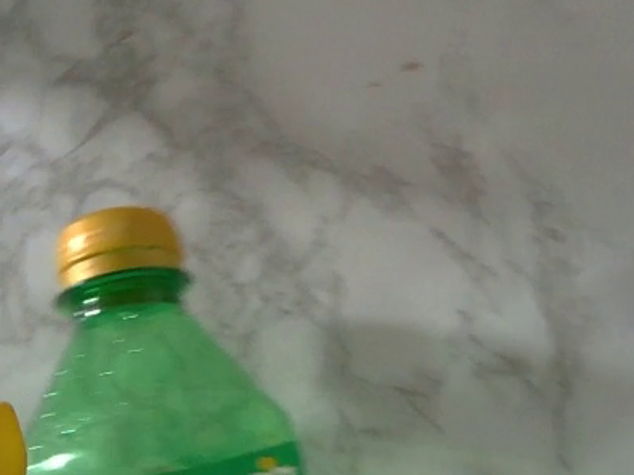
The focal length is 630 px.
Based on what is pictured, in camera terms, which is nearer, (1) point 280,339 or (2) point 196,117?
(1) point 280,339

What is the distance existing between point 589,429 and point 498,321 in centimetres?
3.9

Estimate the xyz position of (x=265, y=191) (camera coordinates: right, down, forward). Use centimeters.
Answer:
(-1.6, -1.5, 20.3)

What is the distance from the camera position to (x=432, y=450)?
179mm

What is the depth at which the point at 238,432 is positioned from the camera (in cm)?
13.1

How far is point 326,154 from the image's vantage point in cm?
21.0

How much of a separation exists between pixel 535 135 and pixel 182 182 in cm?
12.4

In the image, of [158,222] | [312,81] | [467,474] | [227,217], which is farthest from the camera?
[312,81]

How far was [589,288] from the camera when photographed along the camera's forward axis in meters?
0.202

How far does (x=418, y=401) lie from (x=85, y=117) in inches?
5.41

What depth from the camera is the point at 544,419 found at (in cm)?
18.5

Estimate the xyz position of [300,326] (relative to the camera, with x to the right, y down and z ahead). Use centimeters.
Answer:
(-0.5, 2.6, 18.8)

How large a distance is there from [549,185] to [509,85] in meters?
0.041

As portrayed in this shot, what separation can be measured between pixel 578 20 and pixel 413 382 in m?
0.161

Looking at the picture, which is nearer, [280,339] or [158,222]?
[158,222]

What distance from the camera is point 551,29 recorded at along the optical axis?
241 mm

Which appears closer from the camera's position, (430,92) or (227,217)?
(227,217)

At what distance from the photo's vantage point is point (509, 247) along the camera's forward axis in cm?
20.5

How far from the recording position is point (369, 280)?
19.6cm

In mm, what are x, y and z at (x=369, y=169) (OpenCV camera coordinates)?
(18, -23, 210)

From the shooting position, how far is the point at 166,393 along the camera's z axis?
0.429ft

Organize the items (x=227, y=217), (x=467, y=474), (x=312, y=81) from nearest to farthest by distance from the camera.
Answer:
1. (x=467, y=474)
2. (x=227, y=217)
3. (x=312, y=81)

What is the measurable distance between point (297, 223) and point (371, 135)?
0.137 feet
